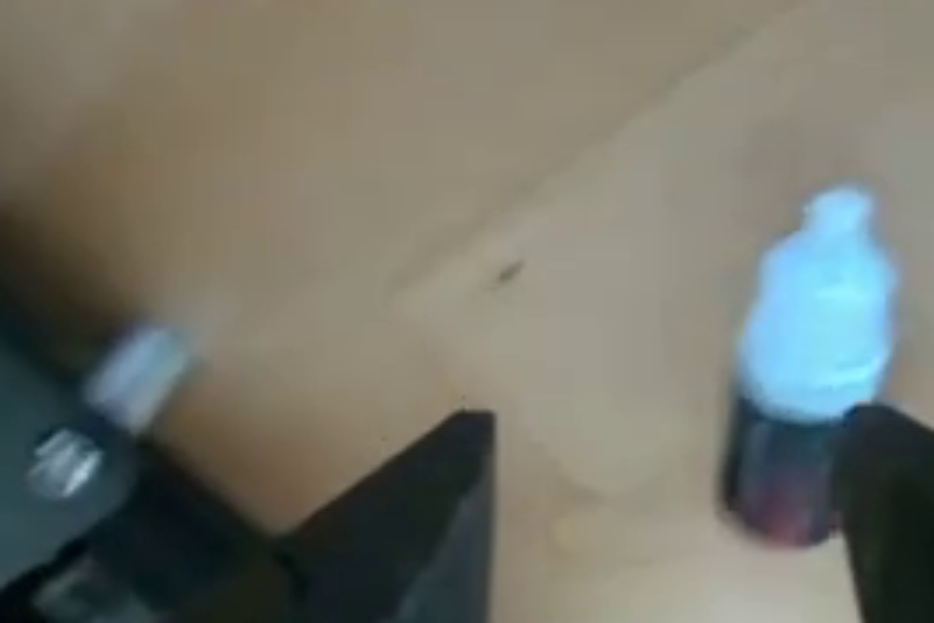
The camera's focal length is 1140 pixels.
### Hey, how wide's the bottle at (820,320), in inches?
Around 0.7 inches, I'd say.

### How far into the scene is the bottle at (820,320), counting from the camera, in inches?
It's roughly 5.2 inches from the lens.

